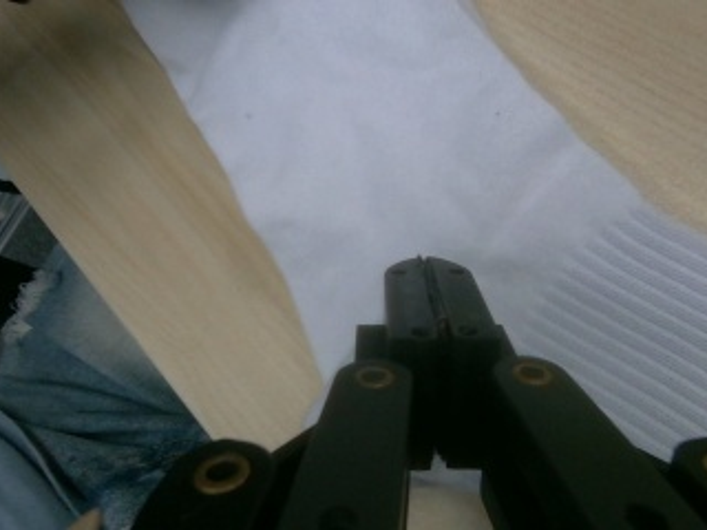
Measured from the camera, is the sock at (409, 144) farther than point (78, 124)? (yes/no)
no

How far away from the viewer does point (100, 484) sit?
21.0 centimeters

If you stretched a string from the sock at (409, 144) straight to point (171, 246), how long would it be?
8.4 centimeters

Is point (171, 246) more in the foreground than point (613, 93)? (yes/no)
no

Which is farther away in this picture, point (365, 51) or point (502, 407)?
point (365, 51)

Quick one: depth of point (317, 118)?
14.2 centimeters

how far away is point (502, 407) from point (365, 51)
11.1 centimeters

